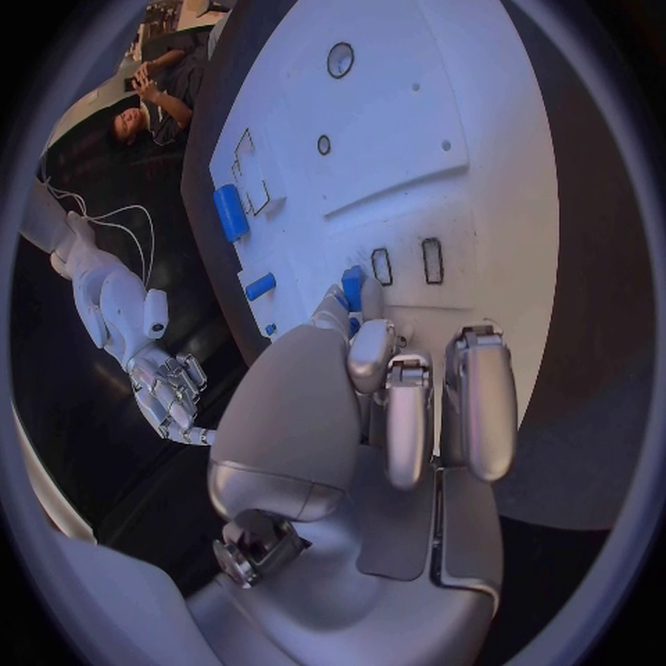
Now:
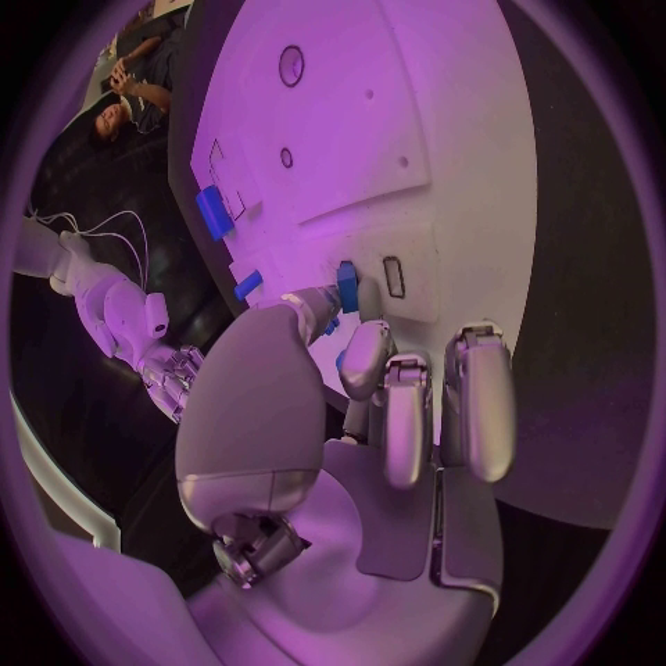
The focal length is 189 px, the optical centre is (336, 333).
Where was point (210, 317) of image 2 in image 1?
[207, 340]
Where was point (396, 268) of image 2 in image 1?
[435, 251]
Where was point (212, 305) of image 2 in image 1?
[210, 328]
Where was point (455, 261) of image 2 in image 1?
[492, 242]
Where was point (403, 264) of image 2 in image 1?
[443, 246]
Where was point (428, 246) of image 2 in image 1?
[467, 225]
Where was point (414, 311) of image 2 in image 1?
[451, 297]
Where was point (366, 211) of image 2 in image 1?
[404, 197]
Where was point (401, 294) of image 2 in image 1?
[439, 280]
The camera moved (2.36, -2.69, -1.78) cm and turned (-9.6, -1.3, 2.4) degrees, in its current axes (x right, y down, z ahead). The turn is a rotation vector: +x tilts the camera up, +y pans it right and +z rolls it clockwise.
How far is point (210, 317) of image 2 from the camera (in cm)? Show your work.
Same point in image 1: (207, 340)
Lens distortion: too large to triangulate
Depth ≈ 108.5 cm
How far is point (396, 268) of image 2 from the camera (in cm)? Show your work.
Same point in image 1: (435, 251)
Lens distortion: too large to triangulate
Depth ≈ 11.0 cm
